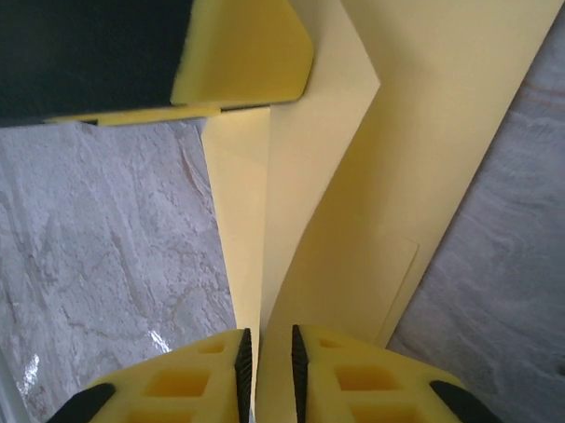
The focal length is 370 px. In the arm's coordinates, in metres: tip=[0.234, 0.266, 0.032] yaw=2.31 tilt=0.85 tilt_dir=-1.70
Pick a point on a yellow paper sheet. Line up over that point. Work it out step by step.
Yellow paper sheet: at (451, 47)
Where the gripper would land: (309, 333)
Offset right in the picture ≈ 0.046 m
Offset up in the picture ≈ 0.072 m
Picture right, in the arm's axes = (cos(yaw), sin(yaw)) = (cos(2.31), sin(2.31)) = (-0.674, 0.739)
Picture up, in the arm's axes = (-sin(yaw), cos(yaw)) = (-0.739, -0.674)
Move = offset right * picture right + offset up * picture up = 0.046 * (-0.674, 0.739) + 0.072 * (-0.739, -0.674) = (-0.084, -0.015) m
Target = tip + move = (0.234, 0.266) + (-0.084, -0.015) = (0.150, 0.251) m
Distance to move = sqrt((-0.084)^2 + (-0.015)^2) = 0.085 m
Lined up before moving (within 0.02 m)? 0.085 >= 0.02, so no
